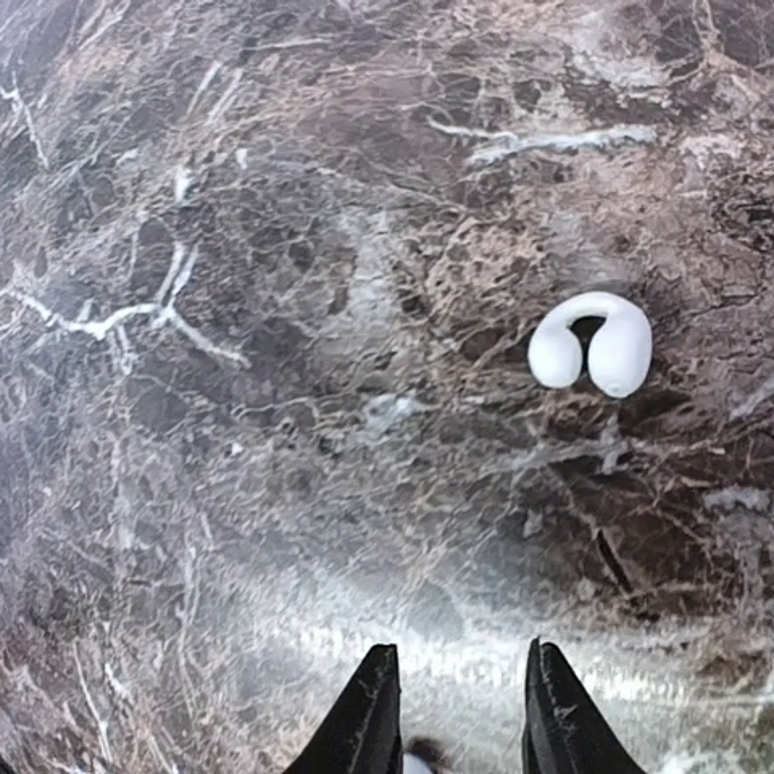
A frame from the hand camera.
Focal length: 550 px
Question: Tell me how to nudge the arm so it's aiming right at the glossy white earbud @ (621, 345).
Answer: Needs 3.3 cm to the right and 4.7 cm up to point at the glossy white earbud @ (621, 345).

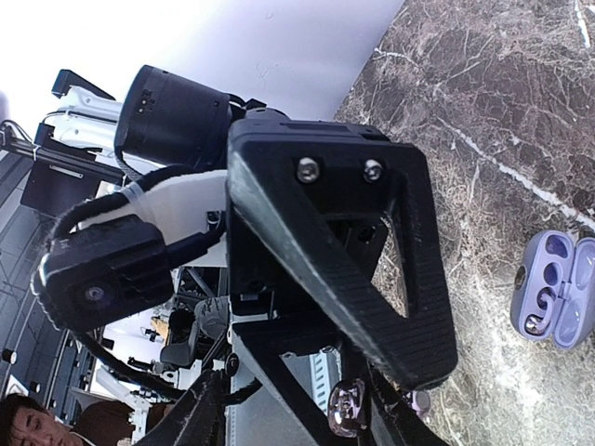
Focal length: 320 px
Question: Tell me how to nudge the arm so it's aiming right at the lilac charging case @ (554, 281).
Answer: Needs 14.9 cm to the right and 0.1 cm up to point at the lilac charging case.

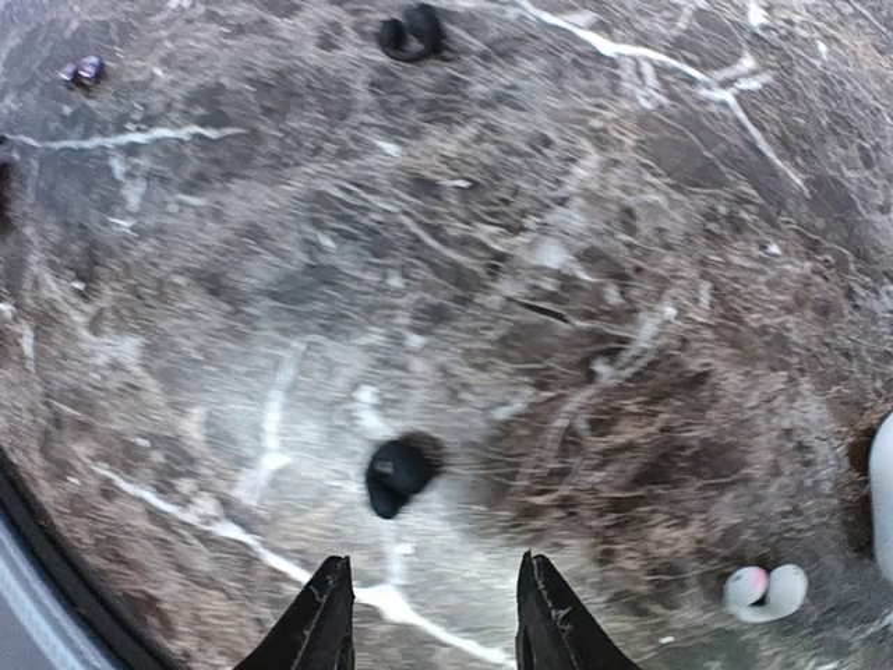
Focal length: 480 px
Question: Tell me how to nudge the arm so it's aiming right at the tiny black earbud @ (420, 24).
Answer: Needs 0.5 cm to the left and 12.6 cm up to point at the tiny black earbud @ (420, 24).

